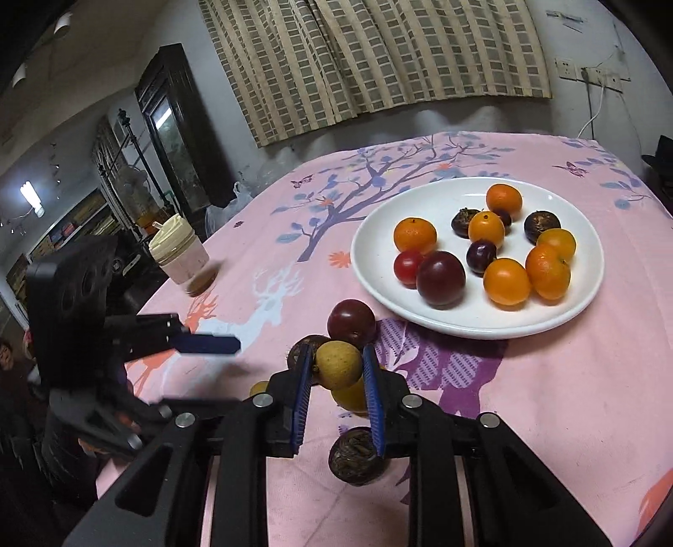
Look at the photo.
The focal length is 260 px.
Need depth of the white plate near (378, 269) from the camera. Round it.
About 25 centimeters
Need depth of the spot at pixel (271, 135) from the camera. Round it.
About 117 centimeters
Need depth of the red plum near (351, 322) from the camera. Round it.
About 19 centimeters
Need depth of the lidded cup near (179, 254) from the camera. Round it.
About 34 centimeters
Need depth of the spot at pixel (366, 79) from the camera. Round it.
About 73 centimeters
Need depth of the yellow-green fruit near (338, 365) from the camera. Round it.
About 11 centimeters
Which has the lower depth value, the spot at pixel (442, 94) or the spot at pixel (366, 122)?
The spot at pixel (442, 94)
